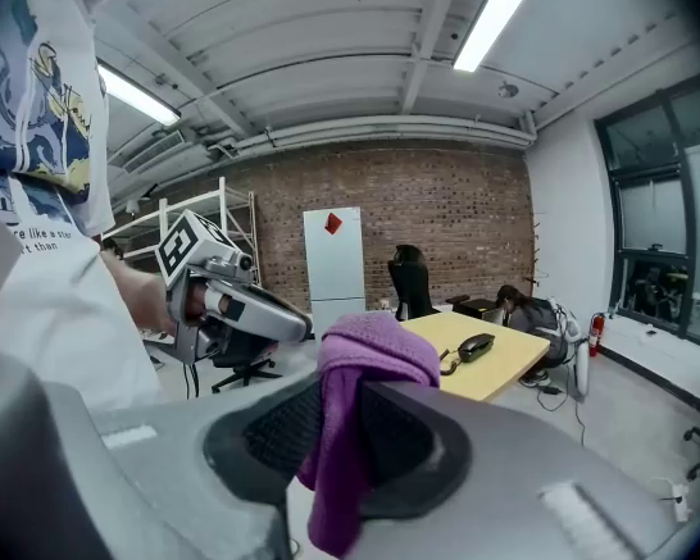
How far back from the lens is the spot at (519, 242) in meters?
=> ~2.15 meters
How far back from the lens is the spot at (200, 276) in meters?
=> ~0.15 meters
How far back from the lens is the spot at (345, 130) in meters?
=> ~1.79 meters
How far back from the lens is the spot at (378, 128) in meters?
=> ~1.79 meters
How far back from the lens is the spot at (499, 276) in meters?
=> ~2.23 meters
